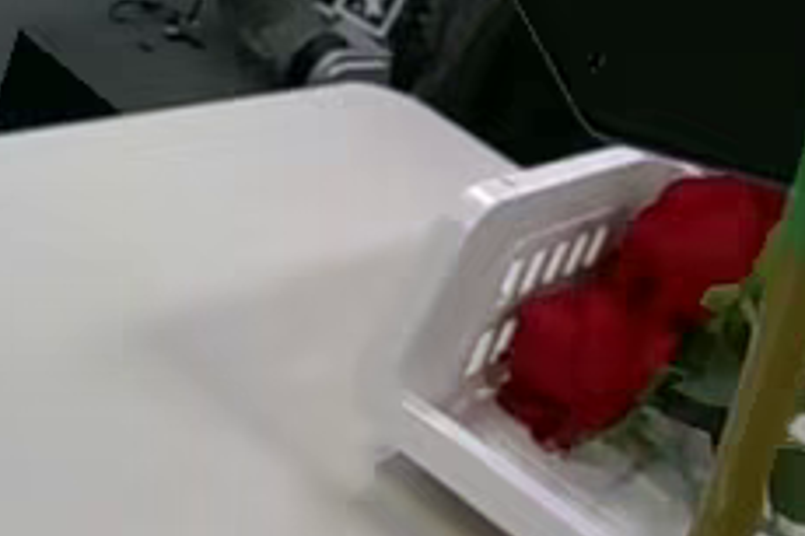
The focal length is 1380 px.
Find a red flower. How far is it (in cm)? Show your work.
Location: (575, 366)
Edge pixels: (533, 430), (621, 298)
Span in the image = √((621 − 533)² + (430 − 298)²) = 159 px
Actual span ≈ 7.4 cm
Depth = focal length × actual span ÷ span in the image = 1380 × 7.4 ÷ 159 = 64.2 cm
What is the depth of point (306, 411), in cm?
59.4
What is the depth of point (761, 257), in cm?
64.9
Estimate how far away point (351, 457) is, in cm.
58.1
